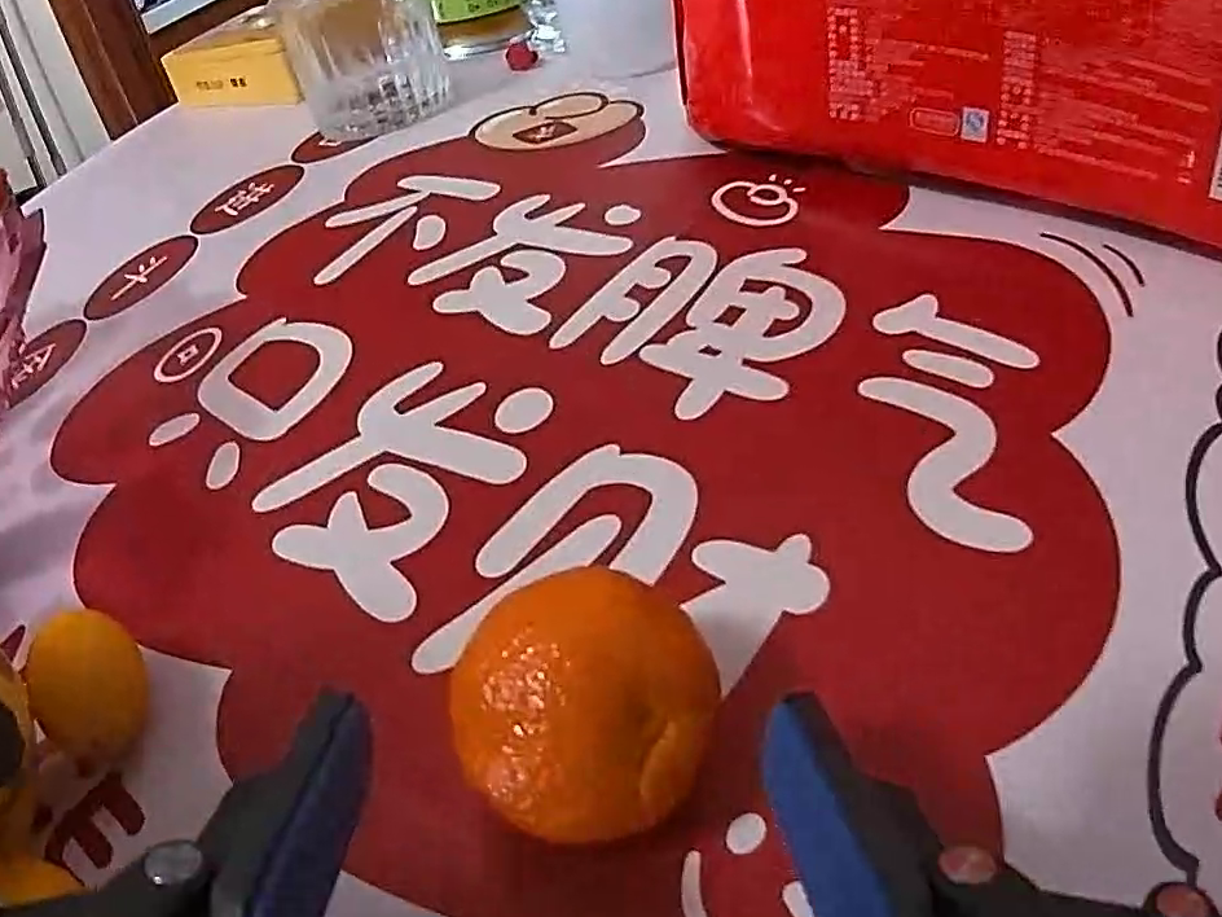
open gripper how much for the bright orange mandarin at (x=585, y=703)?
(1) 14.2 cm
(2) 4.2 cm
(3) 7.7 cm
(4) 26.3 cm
2
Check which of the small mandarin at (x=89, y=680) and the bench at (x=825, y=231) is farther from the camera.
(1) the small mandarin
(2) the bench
2
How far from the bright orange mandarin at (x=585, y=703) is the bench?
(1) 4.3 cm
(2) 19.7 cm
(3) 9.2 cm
2
